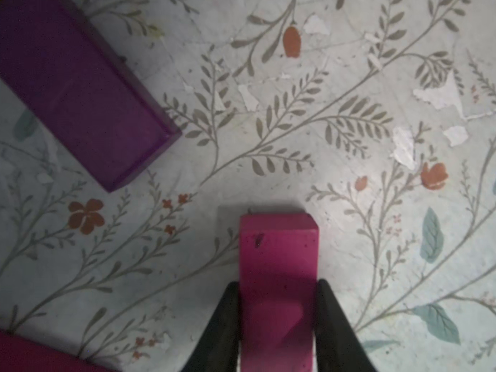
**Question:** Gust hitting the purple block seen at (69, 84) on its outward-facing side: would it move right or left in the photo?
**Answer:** Right.

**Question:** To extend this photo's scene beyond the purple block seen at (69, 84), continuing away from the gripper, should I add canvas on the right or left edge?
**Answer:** Left.

